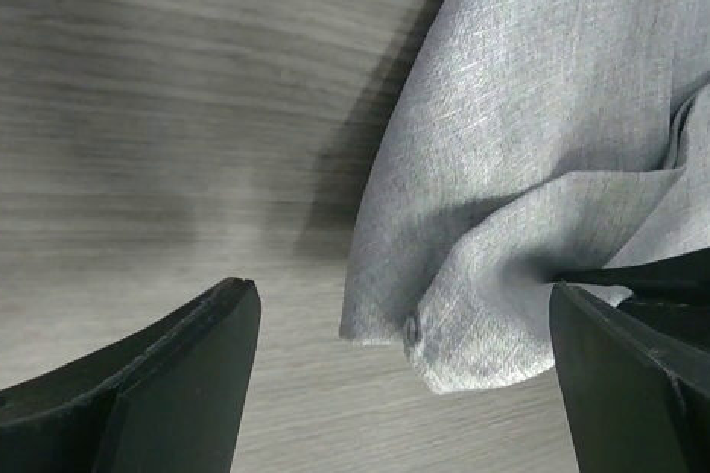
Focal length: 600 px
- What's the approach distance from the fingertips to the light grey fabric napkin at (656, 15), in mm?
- about 113 millimeters
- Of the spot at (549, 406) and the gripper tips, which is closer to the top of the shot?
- the gripper tips
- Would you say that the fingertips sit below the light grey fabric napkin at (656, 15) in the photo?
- yes
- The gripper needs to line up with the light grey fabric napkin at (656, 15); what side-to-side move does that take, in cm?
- right by 9.1 centimeters
